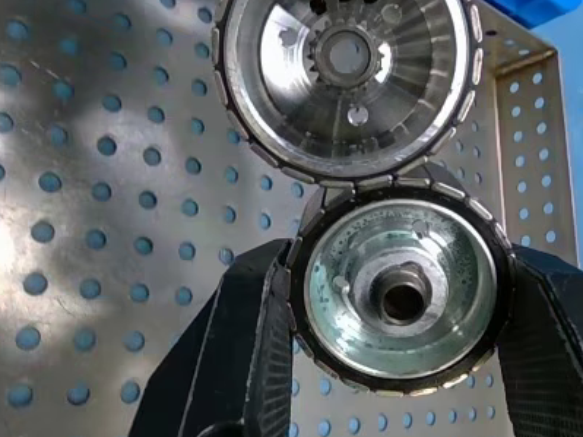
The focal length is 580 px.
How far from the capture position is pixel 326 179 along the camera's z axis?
0.088 meters

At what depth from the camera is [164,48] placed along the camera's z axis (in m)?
0.195

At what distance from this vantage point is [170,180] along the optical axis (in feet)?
0.616

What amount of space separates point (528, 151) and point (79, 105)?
22.0 cm

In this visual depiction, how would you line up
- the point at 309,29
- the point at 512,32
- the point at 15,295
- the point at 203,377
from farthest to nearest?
1. the point at 512,32
2. the point at 15,295
3. the point at 309,29
4. the point at 203,377

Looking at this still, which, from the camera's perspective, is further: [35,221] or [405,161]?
[35,221]

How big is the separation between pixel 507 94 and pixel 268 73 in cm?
25.4

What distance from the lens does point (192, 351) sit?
2.77 inches

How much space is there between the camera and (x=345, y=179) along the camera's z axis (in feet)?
0.288

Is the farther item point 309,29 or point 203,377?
point 309,29

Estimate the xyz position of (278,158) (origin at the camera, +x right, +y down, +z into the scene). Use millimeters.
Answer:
(-2, -9, 88)

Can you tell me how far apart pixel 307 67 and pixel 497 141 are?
9.51 inches

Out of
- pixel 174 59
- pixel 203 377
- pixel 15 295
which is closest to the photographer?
pixel 203 377

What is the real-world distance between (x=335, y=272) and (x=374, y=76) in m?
0.031

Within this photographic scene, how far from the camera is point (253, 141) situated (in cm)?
8.8

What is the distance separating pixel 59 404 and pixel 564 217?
0.767 feet

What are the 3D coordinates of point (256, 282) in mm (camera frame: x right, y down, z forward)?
(-5, 9, 83)

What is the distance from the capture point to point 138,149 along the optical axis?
0.183 meters

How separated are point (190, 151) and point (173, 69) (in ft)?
0.093

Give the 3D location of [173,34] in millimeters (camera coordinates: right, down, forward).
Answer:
(-40, -63, 198)

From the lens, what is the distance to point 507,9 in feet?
0.892

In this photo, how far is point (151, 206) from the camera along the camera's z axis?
183 mm

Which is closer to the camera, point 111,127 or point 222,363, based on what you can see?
point 222,363
